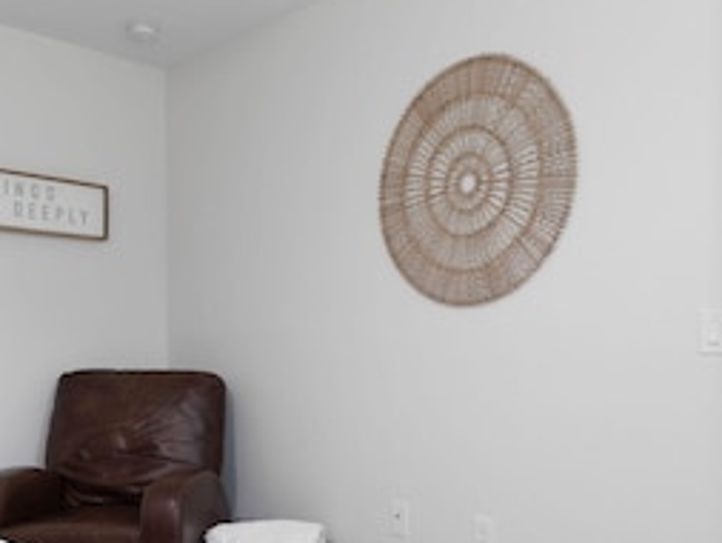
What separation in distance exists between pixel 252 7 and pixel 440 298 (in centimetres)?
148

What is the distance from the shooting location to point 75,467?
11.3 ft

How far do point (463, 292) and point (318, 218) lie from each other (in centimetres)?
81

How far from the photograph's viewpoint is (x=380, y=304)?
10.3 feet

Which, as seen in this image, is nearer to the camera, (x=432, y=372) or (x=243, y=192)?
(x=432, y=372)

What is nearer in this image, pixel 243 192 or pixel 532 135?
pixel 532 135

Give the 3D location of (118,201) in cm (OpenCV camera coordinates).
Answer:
(-115, -32, 399)

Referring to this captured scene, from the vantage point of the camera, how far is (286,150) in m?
3.57

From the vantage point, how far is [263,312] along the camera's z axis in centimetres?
362

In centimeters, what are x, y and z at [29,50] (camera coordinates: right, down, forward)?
(-144, -95, 372)

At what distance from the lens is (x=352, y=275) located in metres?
3.26

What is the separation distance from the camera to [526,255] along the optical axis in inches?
106

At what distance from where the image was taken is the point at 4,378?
3.53 m

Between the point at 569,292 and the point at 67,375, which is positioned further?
the point at 67,375

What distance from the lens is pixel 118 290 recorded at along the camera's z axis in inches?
156

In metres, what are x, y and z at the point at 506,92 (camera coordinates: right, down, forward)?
(0.47, -0.57, 2.78)

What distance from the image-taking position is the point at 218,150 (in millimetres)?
3907

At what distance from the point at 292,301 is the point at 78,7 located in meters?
1.45

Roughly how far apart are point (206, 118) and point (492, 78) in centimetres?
163

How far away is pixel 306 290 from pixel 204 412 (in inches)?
26.9

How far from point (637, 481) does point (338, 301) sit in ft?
4.51
